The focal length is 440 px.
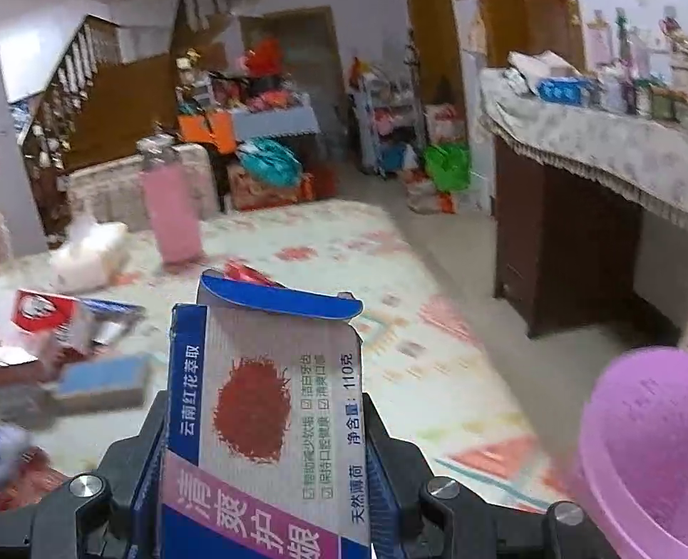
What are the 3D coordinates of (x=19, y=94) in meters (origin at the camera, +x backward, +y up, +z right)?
(-3.917, 2.360, -3.845)

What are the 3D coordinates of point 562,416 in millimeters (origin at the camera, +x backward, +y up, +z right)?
(-1251, -427, 730)

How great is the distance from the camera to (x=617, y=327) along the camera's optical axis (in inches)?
63.45

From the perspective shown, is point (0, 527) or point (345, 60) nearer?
point (0, 527)

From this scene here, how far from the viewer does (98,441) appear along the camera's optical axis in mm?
285

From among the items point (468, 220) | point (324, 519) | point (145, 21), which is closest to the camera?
point (324, 519)

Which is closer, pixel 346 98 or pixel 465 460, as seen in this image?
pixel 465 460

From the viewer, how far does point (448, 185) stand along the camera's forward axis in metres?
3.124

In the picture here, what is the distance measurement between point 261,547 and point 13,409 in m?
0.363

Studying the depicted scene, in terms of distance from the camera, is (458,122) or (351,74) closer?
(458,122)

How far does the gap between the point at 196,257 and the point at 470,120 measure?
2.925 m

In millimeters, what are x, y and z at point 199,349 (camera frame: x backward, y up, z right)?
(-95, -16, -33)

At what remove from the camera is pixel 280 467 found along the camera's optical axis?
0.087 meters

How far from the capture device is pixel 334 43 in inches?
181.04

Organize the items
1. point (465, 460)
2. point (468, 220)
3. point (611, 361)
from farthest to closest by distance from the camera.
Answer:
point (468, 220), point (611, 361), point (465, 460)

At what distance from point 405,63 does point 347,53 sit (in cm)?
118.6

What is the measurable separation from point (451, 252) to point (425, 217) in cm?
64.8

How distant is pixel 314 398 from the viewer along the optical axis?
0.322 ft

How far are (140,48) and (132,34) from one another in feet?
0.762

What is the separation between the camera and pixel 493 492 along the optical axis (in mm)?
231

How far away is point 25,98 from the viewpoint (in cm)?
401.2

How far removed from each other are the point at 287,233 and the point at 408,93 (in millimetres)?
3667

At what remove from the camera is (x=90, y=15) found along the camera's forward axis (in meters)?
3.953
